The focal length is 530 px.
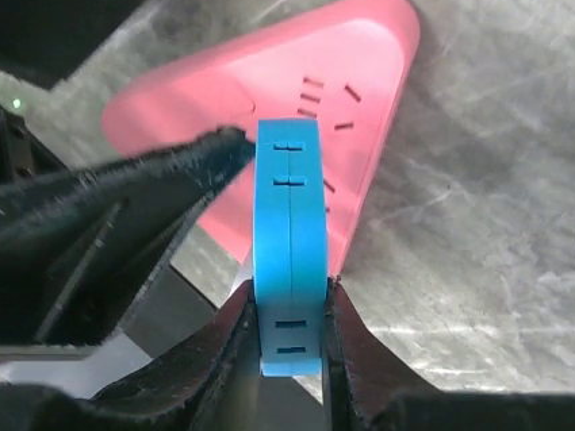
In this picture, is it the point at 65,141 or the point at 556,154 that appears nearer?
the point at 556,154

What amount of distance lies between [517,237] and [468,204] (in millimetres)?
24

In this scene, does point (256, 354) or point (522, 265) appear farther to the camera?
point (522, 265)

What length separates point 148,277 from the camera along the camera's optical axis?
16.2 centimetres

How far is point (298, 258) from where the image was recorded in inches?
4.64

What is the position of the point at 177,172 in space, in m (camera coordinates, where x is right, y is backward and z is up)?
(-0.028, -0.140, 0.011)

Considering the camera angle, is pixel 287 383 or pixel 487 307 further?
pixel 287 383

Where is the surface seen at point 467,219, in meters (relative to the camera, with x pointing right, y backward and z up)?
(0.077, -0.224, -0.002)

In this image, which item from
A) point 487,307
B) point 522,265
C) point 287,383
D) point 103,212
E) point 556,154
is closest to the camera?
point 103,212

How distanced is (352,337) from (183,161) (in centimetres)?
6.7

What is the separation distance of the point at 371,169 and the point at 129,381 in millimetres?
141

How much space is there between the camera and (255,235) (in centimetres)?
11.7

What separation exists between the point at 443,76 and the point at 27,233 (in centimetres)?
14.8

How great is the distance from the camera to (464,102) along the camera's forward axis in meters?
0.197

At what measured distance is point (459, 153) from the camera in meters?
0.209

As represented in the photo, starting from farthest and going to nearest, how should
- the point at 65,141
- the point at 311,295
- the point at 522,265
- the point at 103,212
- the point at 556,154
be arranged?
the point at 65,141, the point at 522,265, the point at 556,154, the point at 103,212, the point at 311,295

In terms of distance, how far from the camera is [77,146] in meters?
0.340

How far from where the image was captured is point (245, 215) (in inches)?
9.29

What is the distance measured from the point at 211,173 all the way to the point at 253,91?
2.38 inches

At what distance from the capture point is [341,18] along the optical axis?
172 mm

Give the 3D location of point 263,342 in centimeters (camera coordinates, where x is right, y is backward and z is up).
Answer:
(-0.6, -13.3, -3.2)

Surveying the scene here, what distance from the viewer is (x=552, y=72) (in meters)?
0.175

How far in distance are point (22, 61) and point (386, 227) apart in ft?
0.542
